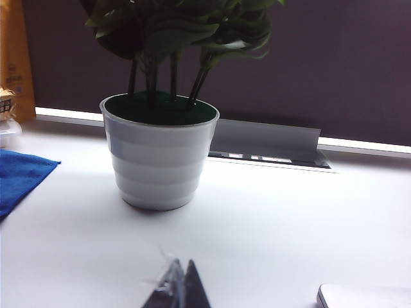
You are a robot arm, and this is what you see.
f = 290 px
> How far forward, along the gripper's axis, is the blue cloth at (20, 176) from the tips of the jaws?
Approximately 306 mm
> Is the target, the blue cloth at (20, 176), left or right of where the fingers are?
Left
